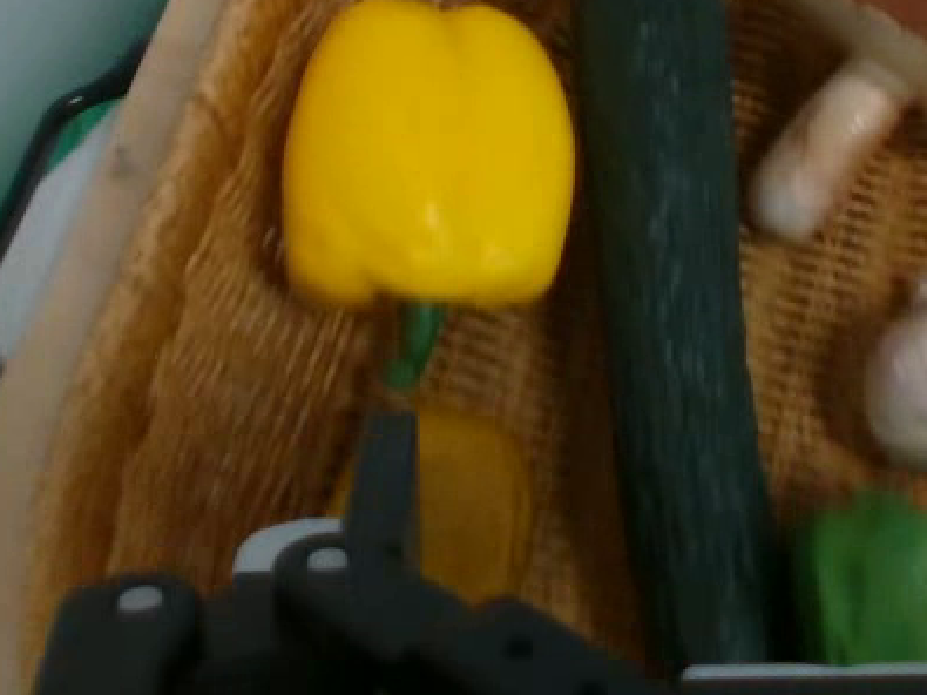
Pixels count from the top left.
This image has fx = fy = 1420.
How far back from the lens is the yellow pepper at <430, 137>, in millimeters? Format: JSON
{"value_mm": 331}

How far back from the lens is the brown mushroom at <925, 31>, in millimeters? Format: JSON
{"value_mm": 352}

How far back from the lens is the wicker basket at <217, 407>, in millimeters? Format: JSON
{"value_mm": 359}

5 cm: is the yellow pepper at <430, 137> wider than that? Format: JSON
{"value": true}

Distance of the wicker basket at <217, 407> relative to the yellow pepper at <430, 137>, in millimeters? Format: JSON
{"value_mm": 90}

